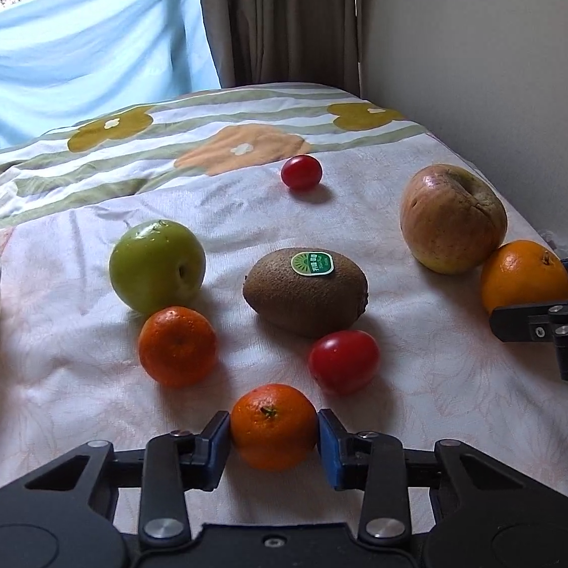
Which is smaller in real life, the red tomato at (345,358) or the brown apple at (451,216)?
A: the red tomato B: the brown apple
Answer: A: the red tomato
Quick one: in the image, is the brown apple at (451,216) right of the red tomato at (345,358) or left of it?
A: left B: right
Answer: B: right
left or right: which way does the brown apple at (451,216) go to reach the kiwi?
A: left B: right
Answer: A: left
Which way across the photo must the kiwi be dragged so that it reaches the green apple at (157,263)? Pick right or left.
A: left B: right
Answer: A: left
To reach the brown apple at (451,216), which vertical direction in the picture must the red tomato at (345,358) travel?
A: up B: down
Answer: A: up
